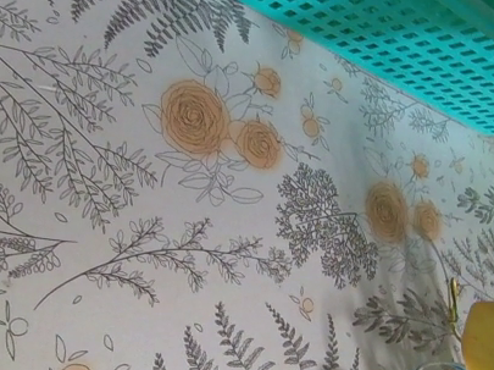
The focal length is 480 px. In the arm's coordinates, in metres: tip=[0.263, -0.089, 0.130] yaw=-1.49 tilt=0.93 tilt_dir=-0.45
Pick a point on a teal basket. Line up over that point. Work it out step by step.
Teal basket: pixel (422, 9)
Going straight down, the gripper lands at: (61, 322)
Gap right in the picture ~ 0.136 m
Gap up in the picture ~ 0.140 m
Picture right, in the arm's axes = (cos(yaw), sin(yaw)) = (cos(-1.49), sin(-1.49)) = (0.081, -0.997)
Picture up, in the arm's axes = (-sin(yaw), cos(yaw)) = (0.997, 0.081)
Move = gap right * picture right + gap up * picture up = 0.136 * (0.081, -0.997) + 0.140 * (0.997, 0.081) = (0.151, -0.124) m
Goal = tip + move = (0.263, -0.089) + (0.151, -0.124) = (0.414, -0.213) m
Distance to move = sqrt(0.151**2 + (-0.124)**2) = 0.195 m
Already lined up (within 0.02 m)? 0.195 >= 0.02, so no
